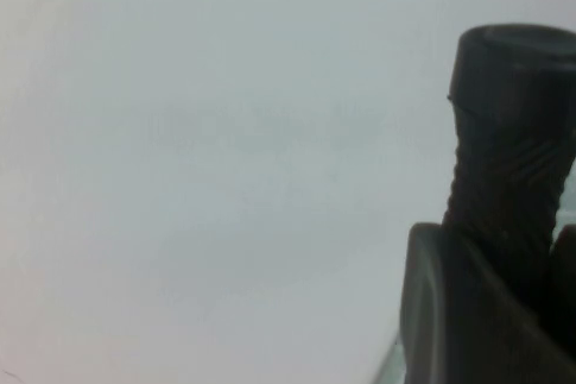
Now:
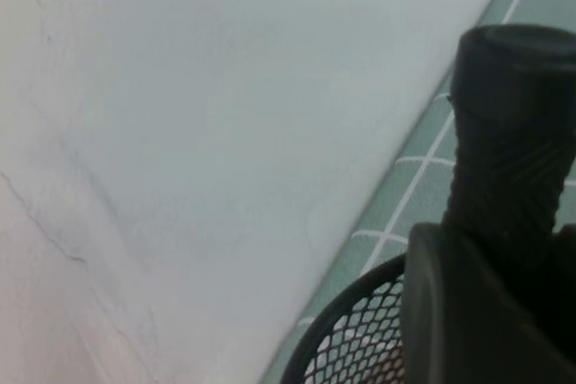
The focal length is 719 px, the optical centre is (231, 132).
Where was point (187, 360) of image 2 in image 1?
out of view
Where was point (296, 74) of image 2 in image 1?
[278, 333]
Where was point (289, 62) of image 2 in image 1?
[272, 326]
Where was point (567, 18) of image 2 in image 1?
hidden
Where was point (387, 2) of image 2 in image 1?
[348, 261]
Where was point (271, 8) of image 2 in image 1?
[259, 292]
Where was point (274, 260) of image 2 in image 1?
out of view
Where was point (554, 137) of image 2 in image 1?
on the gripper
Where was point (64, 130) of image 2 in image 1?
out of view
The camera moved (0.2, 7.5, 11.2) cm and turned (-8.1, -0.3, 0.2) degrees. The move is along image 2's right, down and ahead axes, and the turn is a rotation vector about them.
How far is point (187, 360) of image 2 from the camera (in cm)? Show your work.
In image 1: out of view, so can't triangulate
Depth by eye ≈ 25.8 cm
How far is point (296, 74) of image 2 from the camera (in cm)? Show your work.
In image 1: (278, 333)
Lens distortion: small
Corrected for the turn = (278, 333) rotated by (8.1, 0.3, -0.2) degrees = (281, 227)
Disparity in y = 227 - 74 = 153 px
Pixels from centre = 227 - 132 = 95 px
Depth = (focal length · move down - pixels from centre · move ahead) / disparity = (719 · 7.5 - 95 · 11.2) / 153 = (5392.5 - 1064) / 153 = 4328.5 / 153 = 28.3 cm
